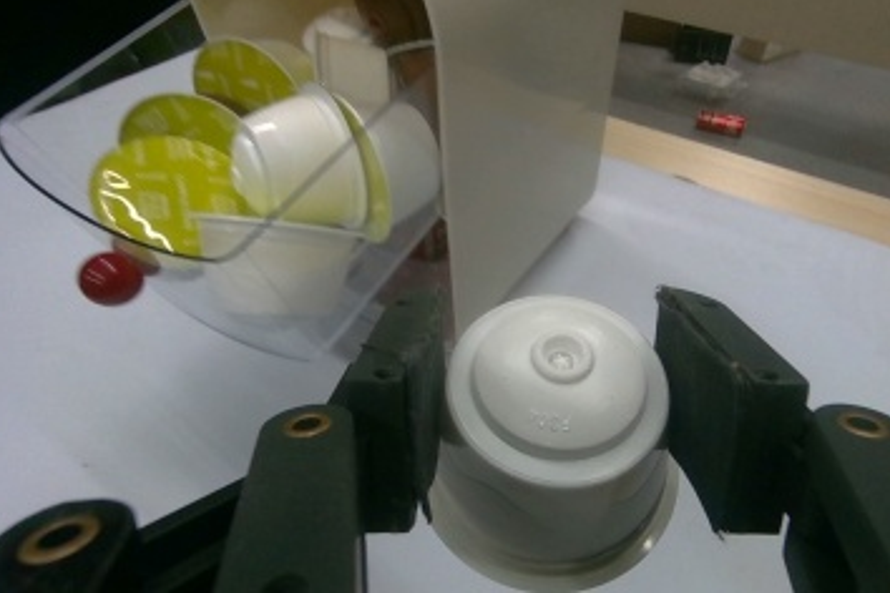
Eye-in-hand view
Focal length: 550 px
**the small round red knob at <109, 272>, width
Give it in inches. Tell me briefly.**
Something like 0.6 in.

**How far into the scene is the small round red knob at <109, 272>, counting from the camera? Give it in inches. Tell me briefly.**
Roughly 6.5 in from the viewpoint.

